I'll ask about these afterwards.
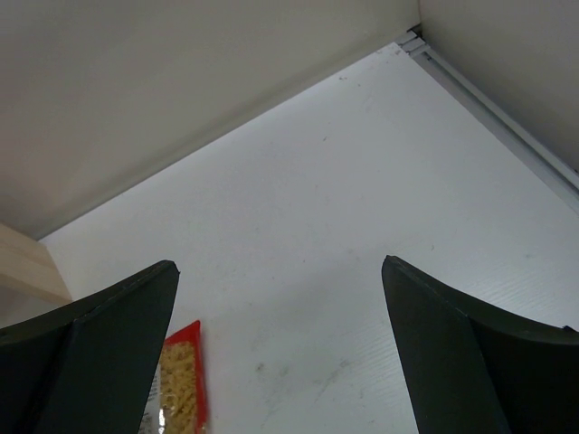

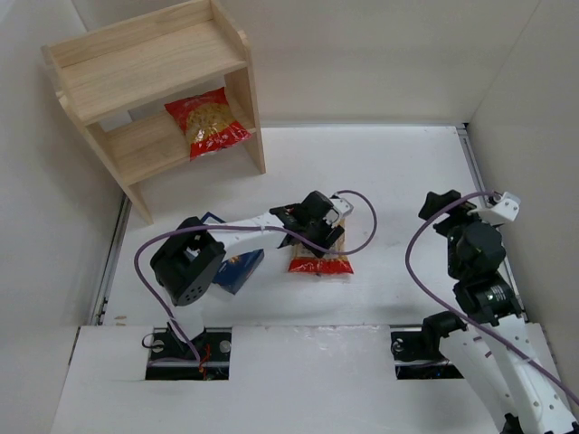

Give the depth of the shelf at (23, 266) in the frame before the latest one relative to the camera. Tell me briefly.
Estimated at 0.557 m.
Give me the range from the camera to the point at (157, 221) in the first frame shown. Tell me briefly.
About 0.607 m.
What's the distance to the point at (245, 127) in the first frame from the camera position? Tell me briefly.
The camera is 0.648 m from the point at (245, 127) in the first frame.
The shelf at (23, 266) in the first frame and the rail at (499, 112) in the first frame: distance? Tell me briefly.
I get 0.740 m.
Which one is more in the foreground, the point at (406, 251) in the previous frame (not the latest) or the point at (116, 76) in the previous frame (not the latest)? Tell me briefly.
The point at (406, 251) in the previous frame (not the latest), by the look of it.
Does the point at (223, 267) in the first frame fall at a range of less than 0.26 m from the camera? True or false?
false
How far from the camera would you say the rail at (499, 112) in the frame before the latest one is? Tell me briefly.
I'd estimate 0.474 m.
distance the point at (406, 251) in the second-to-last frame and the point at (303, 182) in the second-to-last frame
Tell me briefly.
That's roughly 0.185 m.
